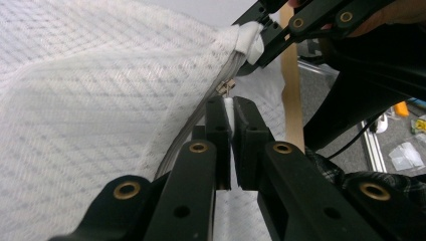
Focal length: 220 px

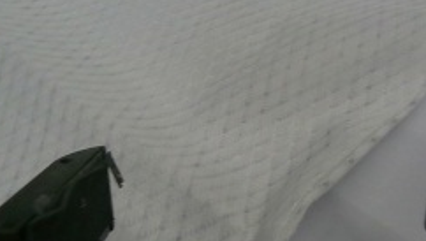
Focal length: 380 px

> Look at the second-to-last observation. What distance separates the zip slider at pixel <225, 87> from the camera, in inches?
~5.0 inches
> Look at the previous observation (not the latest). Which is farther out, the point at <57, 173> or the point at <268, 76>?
the point at <268, 76>
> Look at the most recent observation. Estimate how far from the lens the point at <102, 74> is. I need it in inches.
~6.7 inches
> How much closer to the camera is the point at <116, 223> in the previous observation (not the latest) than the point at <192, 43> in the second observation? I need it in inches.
4.9 inches
